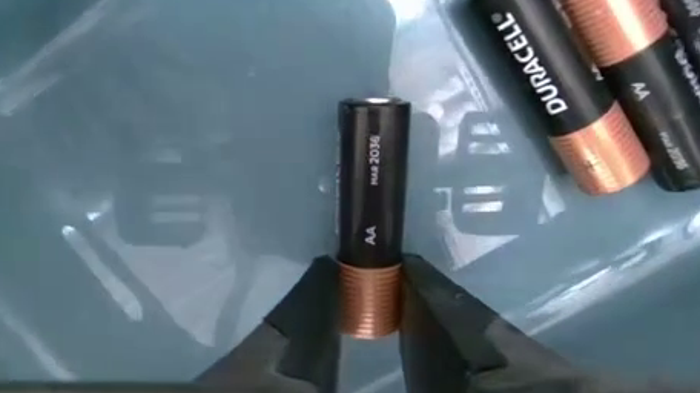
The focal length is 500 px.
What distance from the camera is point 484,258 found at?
119mm

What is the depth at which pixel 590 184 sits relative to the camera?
10.5 cm

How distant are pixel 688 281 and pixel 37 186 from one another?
14.4cm

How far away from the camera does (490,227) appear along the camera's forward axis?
0.383 ft

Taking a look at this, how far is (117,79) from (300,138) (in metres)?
0.040

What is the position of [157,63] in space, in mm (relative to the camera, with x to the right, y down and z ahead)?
(-40, -27, 100)

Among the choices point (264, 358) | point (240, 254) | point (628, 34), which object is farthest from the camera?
point (240, 254)

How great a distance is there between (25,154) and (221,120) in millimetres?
44

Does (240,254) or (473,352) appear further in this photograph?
(240,254)

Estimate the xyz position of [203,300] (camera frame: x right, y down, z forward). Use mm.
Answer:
(-35, 25, 118)

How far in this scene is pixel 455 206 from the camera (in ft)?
0.377

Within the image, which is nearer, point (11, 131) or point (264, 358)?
point (264, 358)

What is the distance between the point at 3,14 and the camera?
3.42 inches

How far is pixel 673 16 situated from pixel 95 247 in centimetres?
12.7

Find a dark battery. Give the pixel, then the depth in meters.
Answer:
(372, 209), 0.096 meters

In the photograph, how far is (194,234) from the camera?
0.112 m

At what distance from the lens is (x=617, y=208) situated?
0.378ft

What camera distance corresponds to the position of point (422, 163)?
0.365ft
